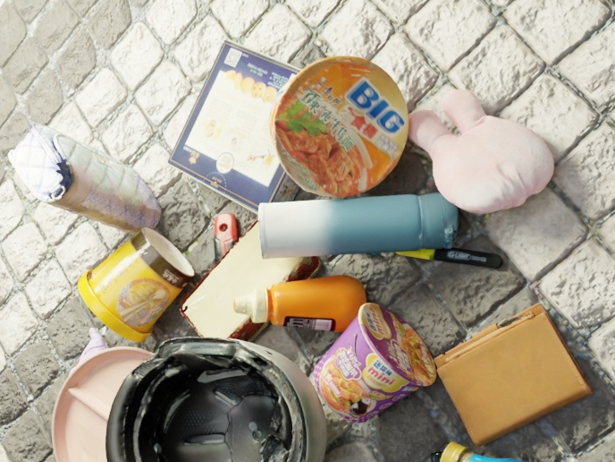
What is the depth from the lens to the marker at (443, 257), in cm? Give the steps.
Edge pixels: (396, 251), (503, 265)
Actual size across the line of sight ≈ 12.0 cm
Apparent size = √((503 − 396)² + (265 − 251)²) = 108 px
Focal length ≈ 820 px
Distance from the camera = focal length × actual size ÷ apparent size = 820 × 12.0 ÷ 108 = 91.1 cm
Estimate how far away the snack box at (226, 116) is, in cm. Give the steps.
Edge pixels: (284, 63), (221, 195)
Actual size across the line of sight ≈ 18.7 cm
Apparent size = √((284 − 221)² + (195 − 63)²) = 146 px
Distance from the camera = focal length × actual size ÷ apparent size = 820 × 18.7 ÷ 146 = 105.0 cm
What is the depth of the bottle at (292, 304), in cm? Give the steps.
Edge pixels: (233, 302), (366, 302)
Actual size across the line of sight ≈ 15.3 cm
Apparent size = 366 − 233 = 133 px
Distance from the camera = focal length × actual size ÷ apparent size = 820 × 15.3 ÷ 133 = 94.3 cm
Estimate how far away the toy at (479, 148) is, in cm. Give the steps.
Edge pixels: (446, 91), (517, 207)
Actual size across the line of sight ≈ 14.5 cm
Apparent size = √((517 − 446)² + (207 − 91)²) = 136 px
Distance from the camera = focal length × actual size ÷ apparent size = 820 × 14.5 ÷ 136 = 87.4 cm
